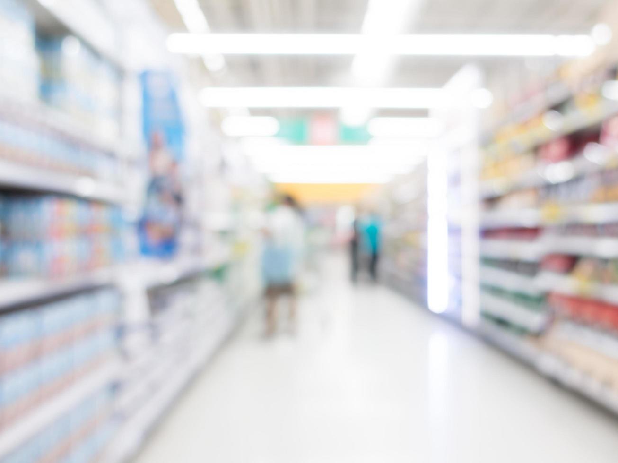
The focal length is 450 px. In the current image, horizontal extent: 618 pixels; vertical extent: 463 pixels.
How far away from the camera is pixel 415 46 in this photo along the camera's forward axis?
592 centimetres

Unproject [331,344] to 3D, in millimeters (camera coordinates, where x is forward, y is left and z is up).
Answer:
(4965, -250, -1236)

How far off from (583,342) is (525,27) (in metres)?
6.99

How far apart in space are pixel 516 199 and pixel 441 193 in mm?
2211

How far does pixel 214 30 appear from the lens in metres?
8.00

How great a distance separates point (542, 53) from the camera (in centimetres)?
649

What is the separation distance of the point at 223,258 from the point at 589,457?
3.68 meters

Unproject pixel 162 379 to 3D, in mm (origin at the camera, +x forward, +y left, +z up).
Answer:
(2992, 957, -972)

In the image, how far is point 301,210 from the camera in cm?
597

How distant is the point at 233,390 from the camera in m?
3.46

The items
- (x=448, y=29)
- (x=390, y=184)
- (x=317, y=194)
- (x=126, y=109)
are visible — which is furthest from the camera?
(x=317, y=194)

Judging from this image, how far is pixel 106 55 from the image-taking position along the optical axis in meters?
2.22

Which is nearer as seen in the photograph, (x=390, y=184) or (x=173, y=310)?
(x=173, y=310)

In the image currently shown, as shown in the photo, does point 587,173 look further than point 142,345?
Yes

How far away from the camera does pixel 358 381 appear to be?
3.67m

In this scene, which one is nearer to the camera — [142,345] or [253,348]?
[142,345]

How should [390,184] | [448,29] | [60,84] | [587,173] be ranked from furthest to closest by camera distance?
1. [390,184]
2. [448,29]
3. [587,173]
4. [60,84]

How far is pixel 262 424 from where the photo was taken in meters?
2.81

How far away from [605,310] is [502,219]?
5.50 ft

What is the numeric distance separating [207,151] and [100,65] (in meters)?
2.28

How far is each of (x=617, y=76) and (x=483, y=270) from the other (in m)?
2.57

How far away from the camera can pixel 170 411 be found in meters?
3.04

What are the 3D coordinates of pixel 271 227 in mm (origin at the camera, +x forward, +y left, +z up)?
(5240, 435, 52)
